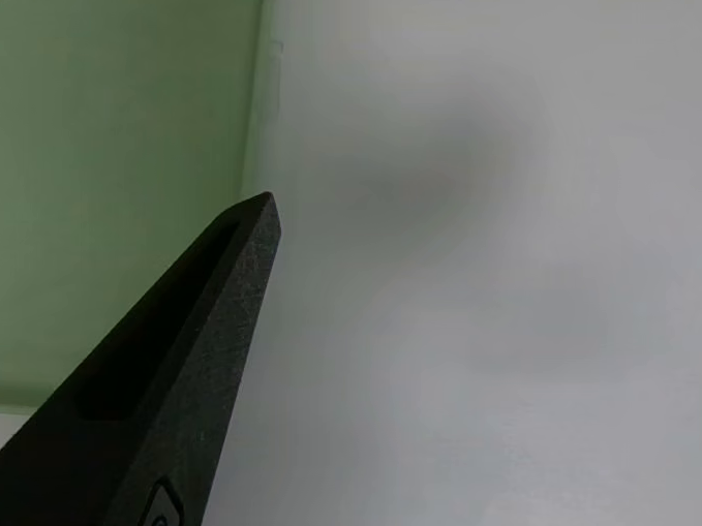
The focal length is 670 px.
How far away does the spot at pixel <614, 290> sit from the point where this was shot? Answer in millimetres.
248 mm
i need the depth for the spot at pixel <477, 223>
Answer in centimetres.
25.2 cm
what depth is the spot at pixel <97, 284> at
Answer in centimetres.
25.8 cm
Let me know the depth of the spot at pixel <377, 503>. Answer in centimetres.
25.3 cm
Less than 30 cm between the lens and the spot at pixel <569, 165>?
Yes
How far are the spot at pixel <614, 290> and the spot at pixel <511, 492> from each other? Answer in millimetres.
87 mm
